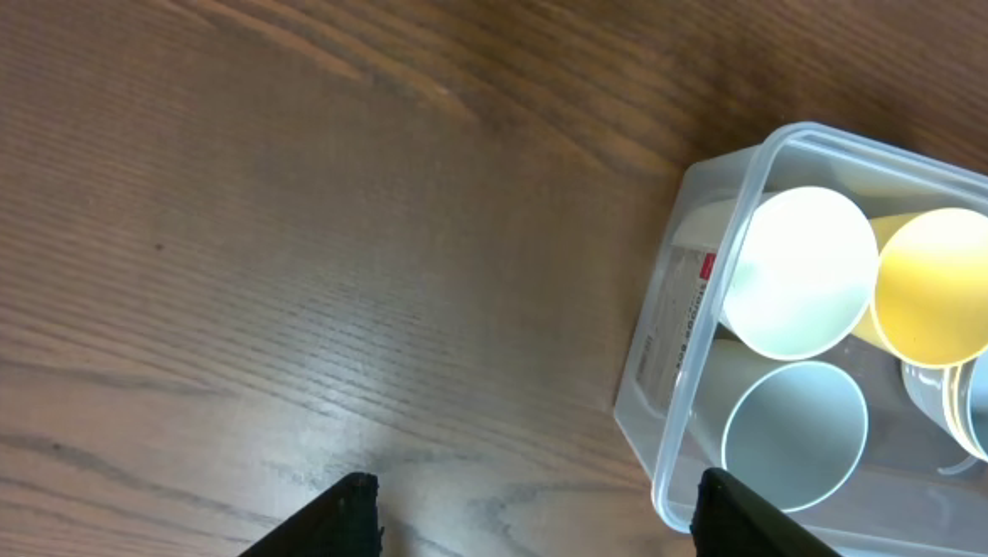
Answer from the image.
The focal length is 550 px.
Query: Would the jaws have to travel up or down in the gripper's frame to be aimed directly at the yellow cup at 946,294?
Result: For pointing at the yellow cup at 946,294, the required vertical shift in gripper coordinates is down.
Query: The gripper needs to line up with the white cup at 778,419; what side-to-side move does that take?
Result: Looks like 13.5 centimeters to the right.
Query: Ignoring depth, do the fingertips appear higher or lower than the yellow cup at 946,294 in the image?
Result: The fingertips are lower in the image.
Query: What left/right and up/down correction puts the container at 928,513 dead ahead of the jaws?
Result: Roughly 26.1 centimeters to the right and 20.3 centimeters down.
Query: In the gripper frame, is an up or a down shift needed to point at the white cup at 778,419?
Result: For pointing at the white cup at 778,419, the required vertical shift in the gripper frame is down.
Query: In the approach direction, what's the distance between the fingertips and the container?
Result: About 18.6 centimeters, forward only.
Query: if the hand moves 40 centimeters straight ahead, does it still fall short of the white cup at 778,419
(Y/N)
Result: N.
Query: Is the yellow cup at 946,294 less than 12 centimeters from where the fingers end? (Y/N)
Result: N.
